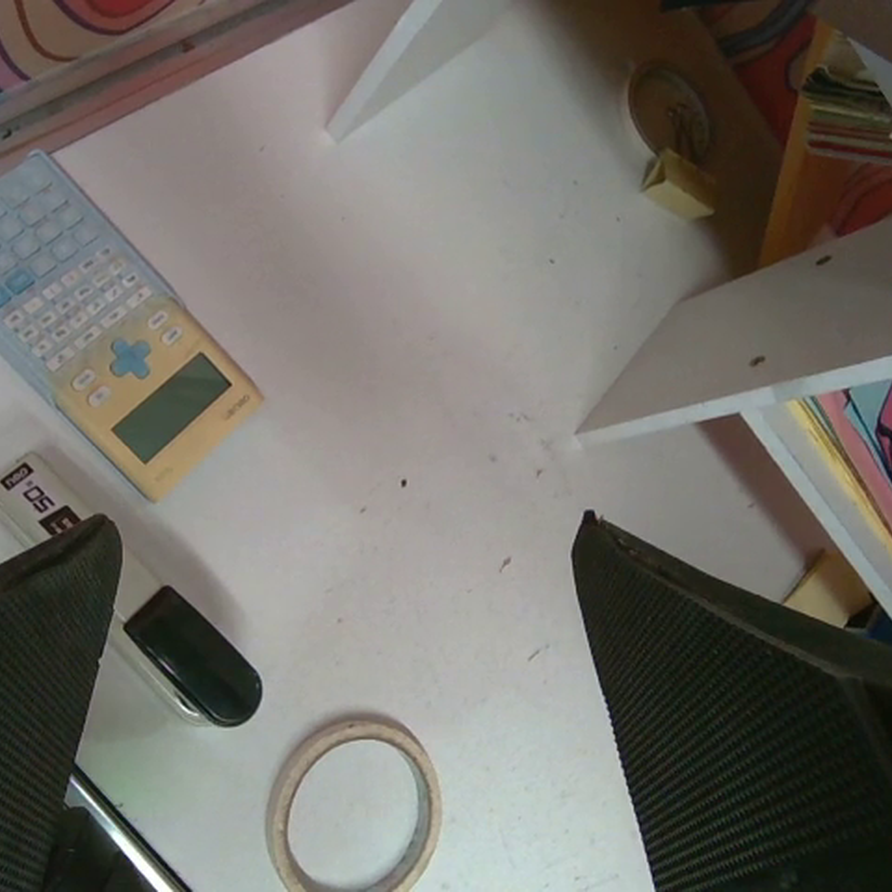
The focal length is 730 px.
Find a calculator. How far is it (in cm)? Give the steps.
Position in the image: (25, 255)
Endpoints: (22, 374), (142, 260)
Apparent size = sqrt((142 - 22)**2 + (374 - 260)**2) = 166 px
Real size ~ 7.9 cm
Depth = focal length * real size / apparent size = 730 * 7.9 / 166 = 34.7 cm
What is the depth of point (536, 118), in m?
0.506
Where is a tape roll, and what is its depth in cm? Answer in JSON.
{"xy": [346, 733], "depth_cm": 37.1}
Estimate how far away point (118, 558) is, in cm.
15.0
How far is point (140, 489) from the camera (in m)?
0.344
